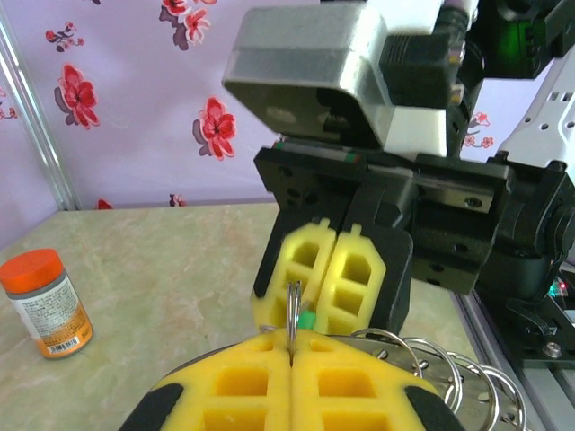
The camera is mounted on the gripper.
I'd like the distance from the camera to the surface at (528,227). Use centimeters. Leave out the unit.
30.7
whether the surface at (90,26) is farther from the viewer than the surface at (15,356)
yes
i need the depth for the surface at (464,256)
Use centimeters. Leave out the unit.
14.8
